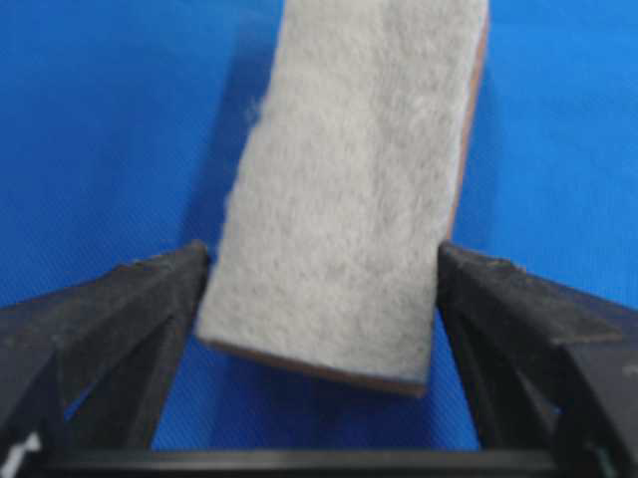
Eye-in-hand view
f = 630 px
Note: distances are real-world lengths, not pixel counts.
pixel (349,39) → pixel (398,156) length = 3 centimetres
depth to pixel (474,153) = 16 centimetres
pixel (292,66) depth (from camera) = 16 centimetres
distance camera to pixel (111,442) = 12 centimetres
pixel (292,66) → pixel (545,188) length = 7 centimetres
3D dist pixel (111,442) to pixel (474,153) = 11 centimetres
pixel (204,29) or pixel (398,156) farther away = Pixel (204,29)
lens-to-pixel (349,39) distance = 16 centimetres
